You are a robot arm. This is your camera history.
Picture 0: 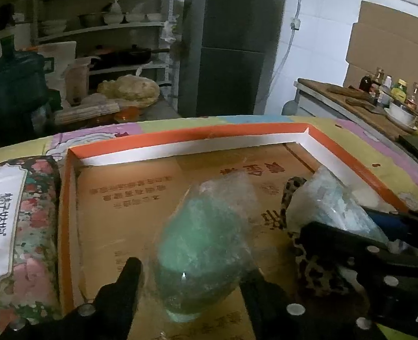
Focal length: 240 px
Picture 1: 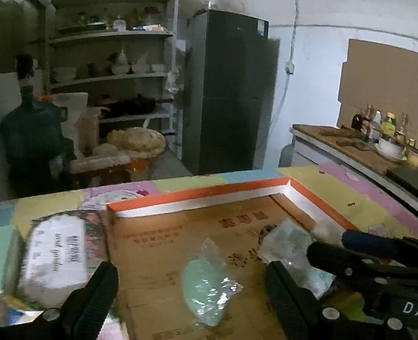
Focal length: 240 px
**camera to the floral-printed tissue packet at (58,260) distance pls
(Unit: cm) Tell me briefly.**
Maybe 15.7cm.

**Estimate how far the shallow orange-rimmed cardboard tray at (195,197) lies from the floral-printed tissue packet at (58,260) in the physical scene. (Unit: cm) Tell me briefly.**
About 21.1cm apart.

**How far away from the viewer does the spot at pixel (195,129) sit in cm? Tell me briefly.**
Close to 203.4cm.

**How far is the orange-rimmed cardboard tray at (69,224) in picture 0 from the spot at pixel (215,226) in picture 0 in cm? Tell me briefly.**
roughly 11.0cm

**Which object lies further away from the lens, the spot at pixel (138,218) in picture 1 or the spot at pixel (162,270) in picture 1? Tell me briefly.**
The more distant is the spot at pixel (138,218) in picture 1.

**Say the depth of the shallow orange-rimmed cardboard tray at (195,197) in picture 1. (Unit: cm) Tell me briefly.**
I'd estimate 33.8cm.

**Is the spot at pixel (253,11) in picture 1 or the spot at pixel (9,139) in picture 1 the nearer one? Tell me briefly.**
The spot at pixel (9,139) in picture 1.

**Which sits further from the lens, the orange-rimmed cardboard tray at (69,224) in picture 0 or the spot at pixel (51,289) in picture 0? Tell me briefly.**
The more distant is the orange-rimmed cardboard tray at (69,224) in picture 0.

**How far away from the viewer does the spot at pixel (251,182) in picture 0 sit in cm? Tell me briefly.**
23.5cm.

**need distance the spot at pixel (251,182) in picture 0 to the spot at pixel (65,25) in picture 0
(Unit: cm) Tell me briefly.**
About 185.2cm, straight-line.

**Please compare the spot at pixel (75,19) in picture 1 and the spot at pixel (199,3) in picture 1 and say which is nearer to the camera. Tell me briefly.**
The nearer one is the spot at pixel (75,19) in picture 1.

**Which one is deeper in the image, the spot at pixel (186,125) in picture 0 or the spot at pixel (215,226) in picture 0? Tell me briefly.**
The spot at pixel (186,125) in picture 0, by depth.

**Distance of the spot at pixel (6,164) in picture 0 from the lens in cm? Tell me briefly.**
Approximately 13.4cm.

